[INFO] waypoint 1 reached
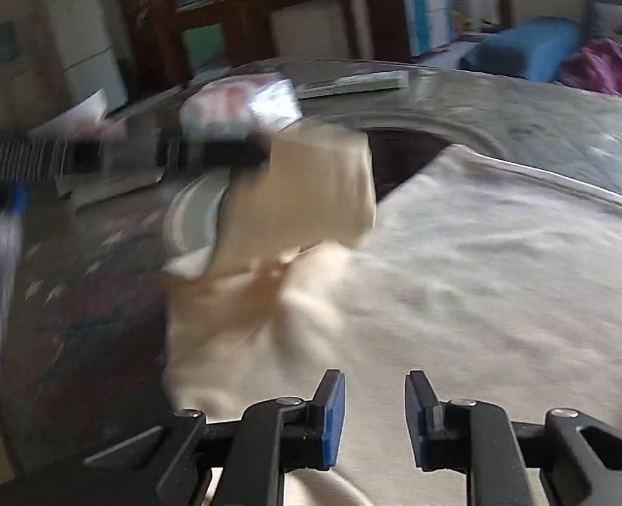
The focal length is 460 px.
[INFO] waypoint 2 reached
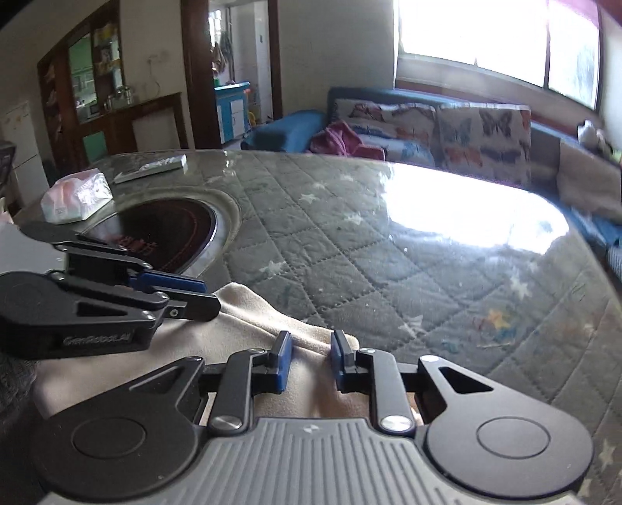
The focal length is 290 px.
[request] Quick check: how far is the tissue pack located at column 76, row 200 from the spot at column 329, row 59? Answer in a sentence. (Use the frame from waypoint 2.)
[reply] I'd say 184.7 centimetres.
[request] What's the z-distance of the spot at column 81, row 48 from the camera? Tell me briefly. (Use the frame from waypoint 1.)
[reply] 353.3 centimetres, roughly.
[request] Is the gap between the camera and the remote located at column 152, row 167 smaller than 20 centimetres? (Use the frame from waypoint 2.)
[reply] No
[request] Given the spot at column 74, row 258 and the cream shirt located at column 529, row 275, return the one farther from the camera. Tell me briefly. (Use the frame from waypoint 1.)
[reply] The spot at column 74, row 258, I'd say.
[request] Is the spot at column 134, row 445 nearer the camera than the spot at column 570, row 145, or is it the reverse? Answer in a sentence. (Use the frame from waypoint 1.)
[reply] I'd say the spot at column 134, row 445.
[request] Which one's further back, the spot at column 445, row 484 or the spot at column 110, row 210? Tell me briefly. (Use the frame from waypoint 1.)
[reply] The spot at column 110, row 210.
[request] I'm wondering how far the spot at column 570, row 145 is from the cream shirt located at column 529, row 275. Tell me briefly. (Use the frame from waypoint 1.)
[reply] 21.4 centimetres
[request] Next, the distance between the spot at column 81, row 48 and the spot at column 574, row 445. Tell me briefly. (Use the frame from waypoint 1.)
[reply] Looks like 449.1 centimetres.
